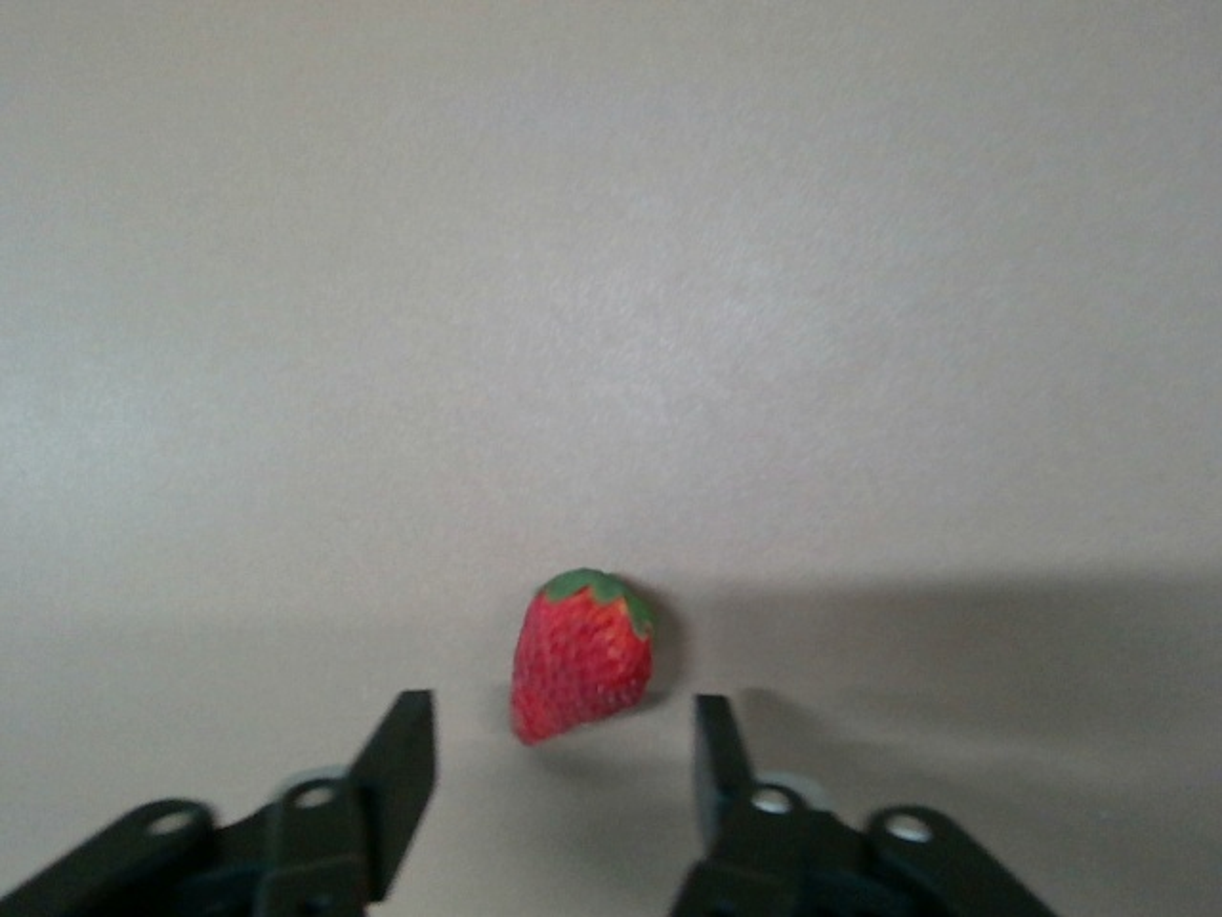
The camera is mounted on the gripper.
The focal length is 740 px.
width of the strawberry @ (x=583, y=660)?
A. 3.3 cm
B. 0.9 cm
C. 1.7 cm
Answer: A.
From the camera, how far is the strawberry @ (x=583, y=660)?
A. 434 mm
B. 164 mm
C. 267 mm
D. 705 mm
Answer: B.
